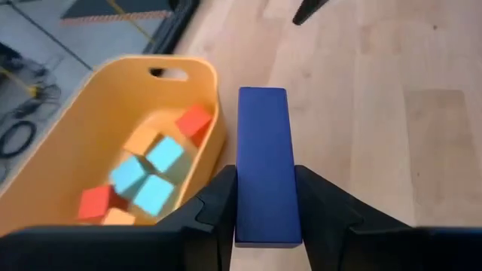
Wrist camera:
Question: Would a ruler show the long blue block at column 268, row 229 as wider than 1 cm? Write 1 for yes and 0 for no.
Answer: 1

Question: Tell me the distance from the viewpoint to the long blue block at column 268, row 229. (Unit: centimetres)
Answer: About 8.9 cm.

